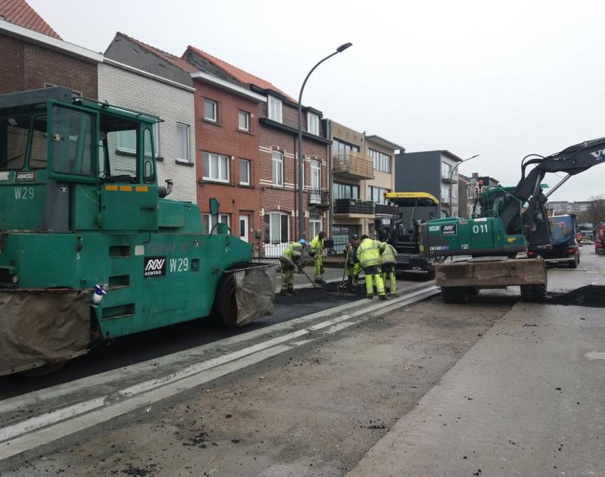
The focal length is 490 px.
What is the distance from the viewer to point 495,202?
12914 mm

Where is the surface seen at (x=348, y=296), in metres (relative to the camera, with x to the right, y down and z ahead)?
(1.18, 1.49, 12.59)

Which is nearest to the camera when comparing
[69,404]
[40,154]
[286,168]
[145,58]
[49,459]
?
[49,459]

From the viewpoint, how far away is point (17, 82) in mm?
13664

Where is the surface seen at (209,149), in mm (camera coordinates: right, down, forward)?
(-3881, -3693, 20359)

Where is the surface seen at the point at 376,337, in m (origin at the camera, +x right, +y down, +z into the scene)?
(1.21, 1.61, 7.97)

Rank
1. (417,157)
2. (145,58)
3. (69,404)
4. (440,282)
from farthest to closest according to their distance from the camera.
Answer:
(417,157) > (145,58) > (440,282) > (69,404)

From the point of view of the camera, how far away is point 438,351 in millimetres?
6957

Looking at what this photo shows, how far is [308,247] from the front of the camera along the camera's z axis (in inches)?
731

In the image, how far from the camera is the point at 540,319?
30.4 ft

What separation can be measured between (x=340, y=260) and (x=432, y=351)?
46.8ft

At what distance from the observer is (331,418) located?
14.7 feet

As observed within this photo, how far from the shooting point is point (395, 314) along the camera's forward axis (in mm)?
10219

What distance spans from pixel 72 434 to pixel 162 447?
82 cm

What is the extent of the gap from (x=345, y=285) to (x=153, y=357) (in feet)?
25.4

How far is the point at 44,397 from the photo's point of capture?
16.3 ft

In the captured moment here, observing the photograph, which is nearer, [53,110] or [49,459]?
[49,459]

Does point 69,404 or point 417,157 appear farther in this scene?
point 417,157

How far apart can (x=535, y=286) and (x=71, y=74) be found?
14333mm

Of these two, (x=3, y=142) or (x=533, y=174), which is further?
(x=533, y=174)

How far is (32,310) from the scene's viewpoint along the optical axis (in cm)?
501

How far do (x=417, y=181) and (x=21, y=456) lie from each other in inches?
2167

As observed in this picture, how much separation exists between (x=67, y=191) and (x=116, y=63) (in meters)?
12.2
